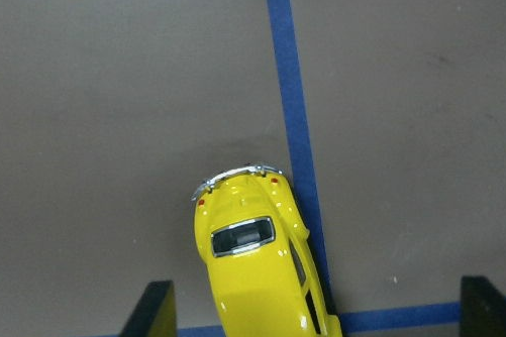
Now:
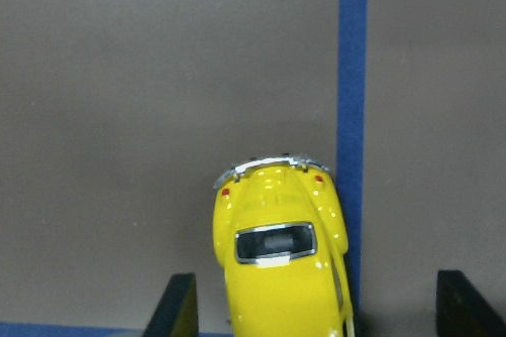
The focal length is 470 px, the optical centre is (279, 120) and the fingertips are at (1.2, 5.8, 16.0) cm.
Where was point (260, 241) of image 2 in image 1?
[231, 237]
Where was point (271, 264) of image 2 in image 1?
[240, 255]
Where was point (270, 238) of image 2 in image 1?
[239, 234]
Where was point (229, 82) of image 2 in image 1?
[194, 112]
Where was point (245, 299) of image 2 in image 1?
[224, 288]
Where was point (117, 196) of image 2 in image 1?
[117, 219]
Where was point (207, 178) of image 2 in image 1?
[187, 193]
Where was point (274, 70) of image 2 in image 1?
[228, 97]
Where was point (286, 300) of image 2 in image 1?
[256, 283]
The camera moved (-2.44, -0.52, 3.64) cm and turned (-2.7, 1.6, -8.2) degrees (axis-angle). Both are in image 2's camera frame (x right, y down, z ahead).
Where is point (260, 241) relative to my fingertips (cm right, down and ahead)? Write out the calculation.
Match in image 1: (231, 237)
Lens distortion: small
With the camera's turn undone = (231, 237) rotated by (2.7, -1.6, 8.2) degrees = (204, 205)
Disparity in x = 204 − 260 = -56 px
Pixels from centre = 204 − 279 = -75 px
Depth = (focal length × move right − pixels from centre × move ahead) / disparity = (470 × (-2.44) − (-75) × 3.64) / (-56) = (-1146.8 − (-273)) / (-56) = -873.8 / (-56) = 15.6 cm
Right of the camera = (x − centre x) × depth / focal length = (260 − 279) × 15.6 / 470 = -0.6 cm
Down from the camera = (y − centre y) × depth / focal length = (241 − 120) × 15.6 / 470 = 4.0 cm
Offset = (right, down, depth) − fingertips = (-0.6, 4.0, 15.6) − (1.2, 5.8, 16.0) = (-1.8, -1.8, -0.4) cm
Is that point where the fingertips would close? maybe
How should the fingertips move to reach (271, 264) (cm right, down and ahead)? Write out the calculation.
Match in image 1: (240, 255)
Lens distortion: small
With the camera's turn undone = (240, 255) rotated by (2.7, -1.6, 8.2) degrees = (210, 224)
Disparity in x = 210 − 271 = -61 px
Pixels from centre = 210 − 279 = -69 px
Depth = (focal length × move right − pixels from centre × move ahead) / disparity = (470 × (-2.44) − (-69) × 3.64) / (-61) = (-1146.8 − (-251.16)) / (-61) = -895.64 / (-61) = 14.7 cm
Right of the camera = (x − centre x) × depth / focal length = (271 − 279) × 14.7 / 470 = -0.3 cm
Down from the camera = (y − centre y) × depth / focal length = (264 − 120) × 14.7 / 470 = 4.5 cm
Offset = (right, down, depth) − fingertips = (-0.3, 4.5, 14.7) − (1.2, 5.8, 16.0) = (-1.5, -1.3, -1.3) cm
Is that point where the fingertips would close? maybe
